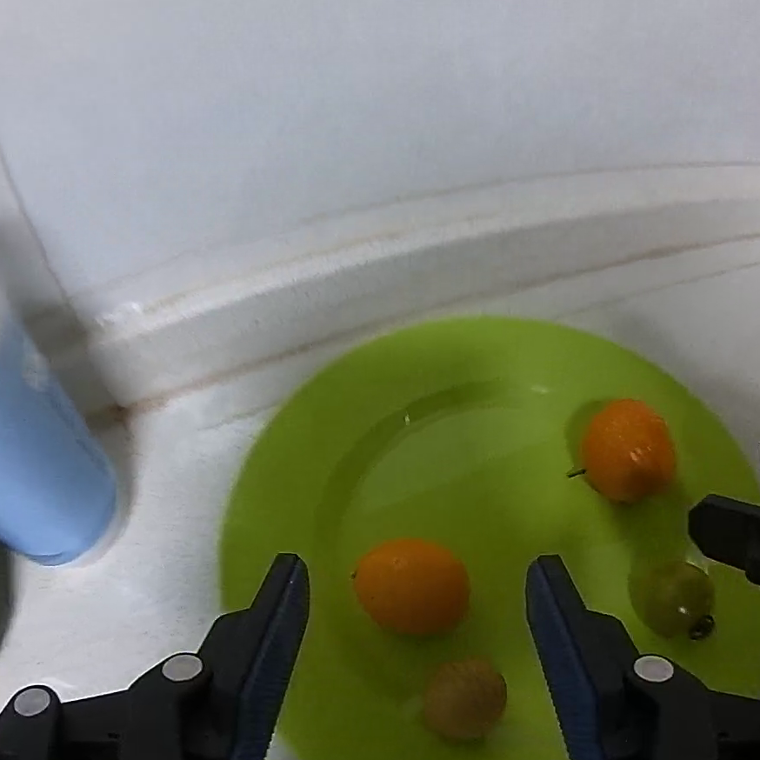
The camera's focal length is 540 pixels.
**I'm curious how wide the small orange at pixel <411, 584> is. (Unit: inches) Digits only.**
1.5

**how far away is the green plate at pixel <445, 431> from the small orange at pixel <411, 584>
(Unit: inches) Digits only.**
3.3

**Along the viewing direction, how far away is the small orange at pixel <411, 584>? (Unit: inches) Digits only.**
6.4

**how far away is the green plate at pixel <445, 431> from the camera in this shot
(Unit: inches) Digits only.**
9.0

